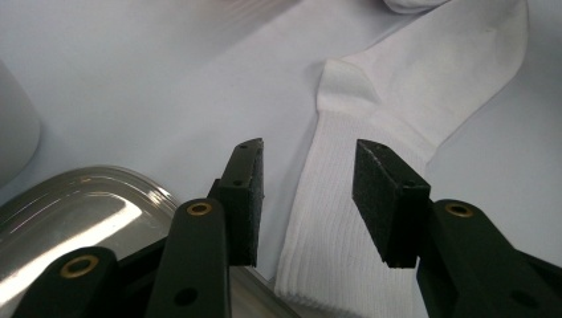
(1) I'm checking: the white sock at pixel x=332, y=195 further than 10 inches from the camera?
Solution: no
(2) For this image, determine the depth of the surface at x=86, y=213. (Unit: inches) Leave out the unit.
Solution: 4.6
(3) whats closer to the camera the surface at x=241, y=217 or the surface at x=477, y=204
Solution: surface at x=241, y=217
